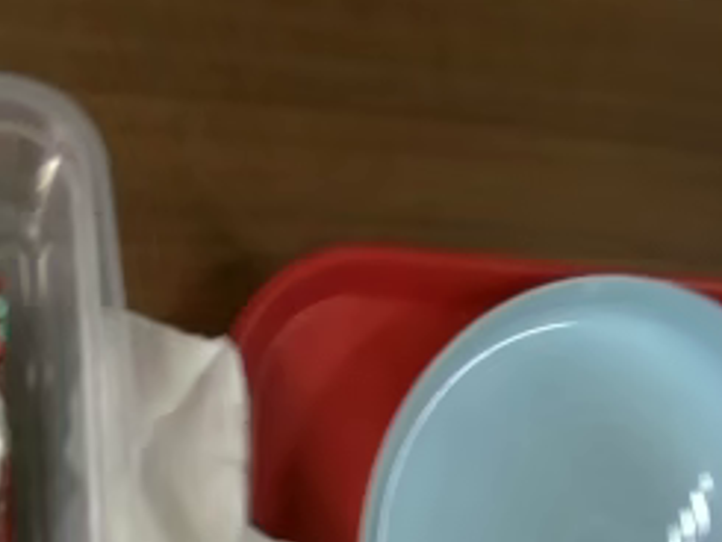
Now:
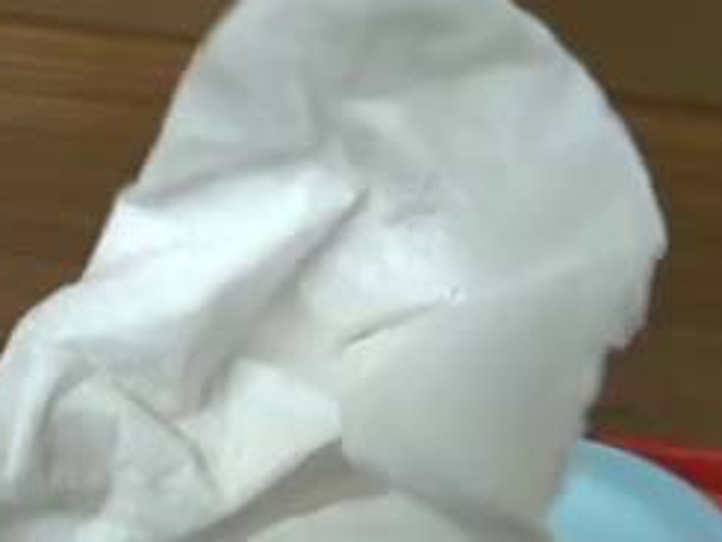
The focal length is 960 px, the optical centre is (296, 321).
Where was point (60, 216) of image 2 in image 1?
[239, 51]
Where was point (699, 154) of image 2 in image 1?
out of view
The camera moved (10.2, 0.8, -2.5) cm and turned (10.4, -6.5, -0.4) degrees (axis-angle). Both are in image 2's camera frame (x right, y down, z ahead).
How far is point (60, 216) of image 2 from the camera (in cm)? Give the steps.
In image 1: (239, 51)
Lens distortion: small
Without the rotation = (239, 51) rotated by (-10.4, 6.5, 0.4) degrees = (350, 232)
Shift in x = 350 - 60 = 290 px
Pixels from centre = 350 - 296 = 54 px
Depth = (focal length · move right - pixels from centre · move ahead) / shift = (960 · 10.2 - 54 · (-2.5)) / 290 = (9792 - (-135)) / 290 = 9927 / 290 = 34.2 cm
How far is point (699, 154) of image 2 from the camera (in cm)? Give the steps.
In image 1: out of view, so can't triangulate
Depth ≈ 40.6 cm
